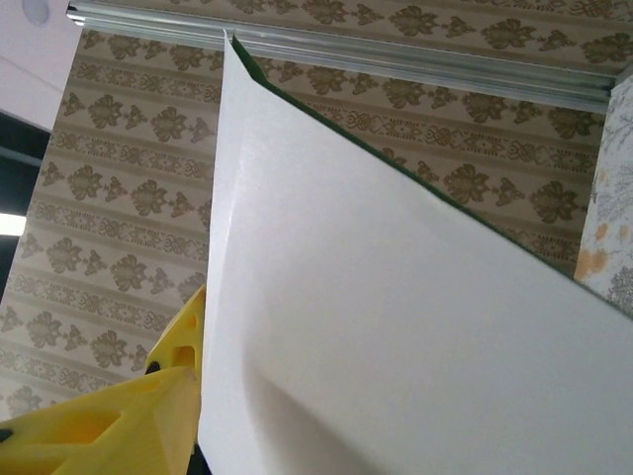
What's the length of the vector from the letter at (396,297) to pixel (76,196)? Approximately 80.4 cm
What's the length of the vector from pixel (46,243) to pixel (526,209)? Approximately 85.9 cm
What's the length of the vector from pixel (425,319) to pixel (153,356)? Approximately 12.2 cm
What's the length of the vector from pixel (102,300) to pixel (460,85)? Approximately 73.5 cm
Depth to the letter at (396,297), please. Approximately 8.6 cm
From the camera, how far is pixel (102,300)? Approximately 70.3 cm
